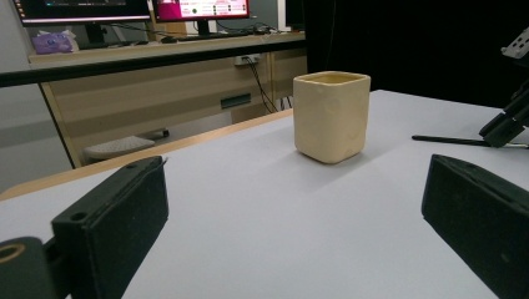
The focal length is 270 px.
How far away from the viewer does the cup at (331,92) sit in cm? Number only. 32.0
More than 4 centimetres wide: is that true of the cup at (331,92)? Write 1 for yes and 0 for no. 1
